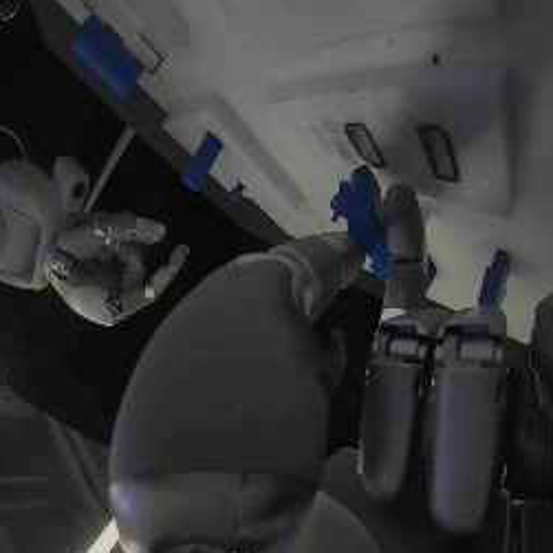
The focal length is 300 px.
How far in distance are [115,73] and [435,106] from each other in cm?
23.4

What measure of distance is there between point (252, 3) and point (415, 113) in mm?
66

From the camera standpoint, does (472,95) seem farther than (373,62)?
No

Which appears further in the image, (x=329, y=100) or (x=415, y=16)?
(x=329, y=100)

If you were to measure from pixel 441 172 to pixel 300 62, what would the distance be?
70mm

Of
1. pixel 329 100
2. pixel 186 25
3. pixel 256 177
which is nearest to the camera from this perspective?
pixel 329 100

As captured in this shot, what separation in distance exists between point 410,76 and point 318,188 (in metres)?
0.138

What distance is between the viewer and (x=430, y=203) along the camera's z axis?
0.132 metres

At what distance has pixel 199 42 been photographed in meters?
0.153

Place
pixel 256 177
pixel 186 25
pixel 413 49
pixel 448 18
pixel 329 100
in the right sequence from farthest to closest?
pixel 256 177
pixel 186 25
pixel 329 100
pixel 413 49
pixel 448 18

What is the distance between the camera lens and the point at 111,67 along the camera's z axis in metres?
0.200

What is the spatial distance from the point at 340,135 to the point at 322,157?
0.029 metres

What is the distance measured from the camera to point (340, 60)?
10.1 cm

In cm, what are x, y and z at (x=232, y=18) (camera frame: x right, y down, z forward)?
(-2.2, -8.2, 10.5)

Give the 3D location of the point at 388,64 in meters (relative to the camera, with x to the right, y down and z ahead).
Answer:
(0.035, -0.058, 0.086)

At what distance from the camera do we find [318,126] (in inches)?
5.21

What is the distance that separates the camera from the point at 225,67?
0.158m

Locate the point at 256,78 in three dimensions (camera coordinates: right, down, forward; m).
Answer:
(-0.014, -0.084, 0.149)

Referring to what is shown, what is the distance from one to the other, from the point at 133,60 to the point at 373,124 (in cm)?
20.5

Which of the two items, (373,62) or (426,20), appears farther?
(373,62)

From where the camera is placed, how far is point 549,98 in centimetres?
5.1

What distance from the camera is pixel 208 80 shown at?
18.6 centimetres

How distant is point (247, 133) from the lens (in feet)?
0.691
